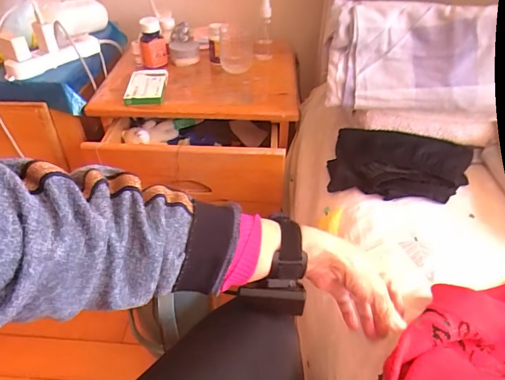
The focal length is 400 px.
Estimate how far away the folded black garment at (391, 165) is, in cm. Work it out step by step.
Edge pixels: (326, 162), (468, 181)
True size ~ 24.1 cm
Apparent size = sqrt((468 - 326)**2 + (181 - 162)**2) = 143 px
Distance from the camera = focal length * true size / apparent size = 400 * 24.1 / 143 = 67.4 cm
